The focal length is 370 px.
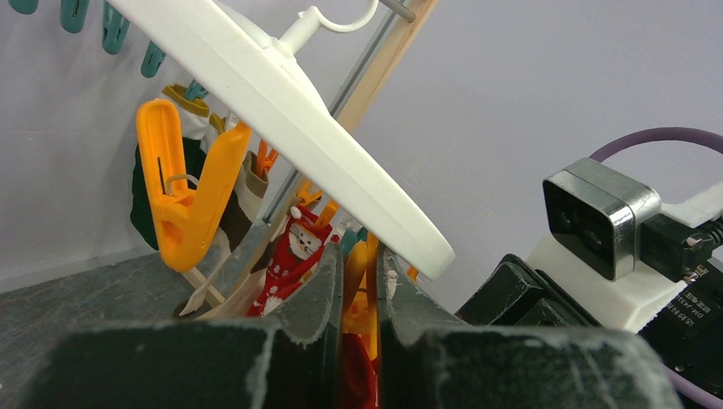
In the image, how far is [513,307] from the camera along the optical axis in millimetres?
169

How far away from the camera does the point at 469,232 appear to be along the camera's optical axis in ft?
2.385

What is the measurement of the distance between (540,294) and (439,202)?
1.917 feet

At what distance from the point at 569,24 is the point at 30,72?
0.727 metres

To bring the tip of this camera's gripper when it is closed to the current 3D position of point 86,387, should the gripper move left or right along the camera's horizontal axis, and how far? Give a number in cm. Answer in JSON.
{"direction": "left", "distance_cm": 2.2}

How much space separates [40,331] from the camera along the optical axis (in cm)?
47.4

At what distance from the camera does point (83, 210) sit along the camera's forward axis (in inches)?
20.45

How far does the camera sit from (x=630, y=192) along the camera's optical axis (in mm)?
149

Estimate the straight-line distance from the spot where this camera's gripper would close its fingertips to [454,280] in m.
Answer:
0.647

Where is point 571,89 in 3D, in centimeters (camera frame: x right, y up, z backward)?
(34.1, 19.5, -61.1)

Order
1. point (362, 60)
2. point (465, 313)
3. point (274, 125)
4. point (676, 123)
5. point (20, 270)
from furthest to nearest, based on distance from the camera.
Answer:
point (362, 60) > point (676, 123) > point (20, 270) > point (465, 313) > point (274, 125)

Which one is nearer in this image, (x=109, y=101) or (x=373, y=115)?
(x=109, y=101)

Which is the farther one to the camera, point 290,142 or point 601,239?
point 601,239

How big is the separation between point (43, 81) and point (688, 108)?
2.722ft

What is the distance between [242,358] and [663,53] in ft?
2.396

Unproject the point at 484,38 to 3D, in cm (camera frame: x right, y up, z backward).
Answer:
(21.2, 30.2, -66.3)

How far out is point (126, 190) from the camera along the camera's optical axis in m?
0.552

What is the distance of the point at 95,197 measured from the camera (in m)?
0.520

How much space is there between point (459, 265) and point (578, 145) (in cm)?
30.9

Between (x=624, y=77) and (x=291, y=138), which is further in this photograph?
(x=624, y=77)

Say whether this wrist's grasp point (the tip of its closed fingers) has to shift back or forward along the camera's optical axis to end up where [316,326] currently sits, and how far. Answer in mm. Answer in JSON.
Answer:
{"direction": "back", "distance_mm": 77}

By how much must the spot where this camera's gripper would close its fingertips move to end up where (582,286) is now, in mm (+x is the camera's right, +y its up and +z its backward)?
(104, -20, -23)

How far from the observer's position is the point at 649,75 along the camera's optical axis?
1.836 ft

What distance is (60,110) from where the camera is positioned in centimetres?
40.9

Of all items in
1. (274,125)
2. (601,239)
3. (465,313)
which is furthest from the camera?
(465,313)

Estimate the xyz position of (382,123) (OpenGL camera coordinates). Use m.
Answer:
(0.032, 0.173, -0.782)

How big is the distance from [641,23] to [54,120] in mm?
806
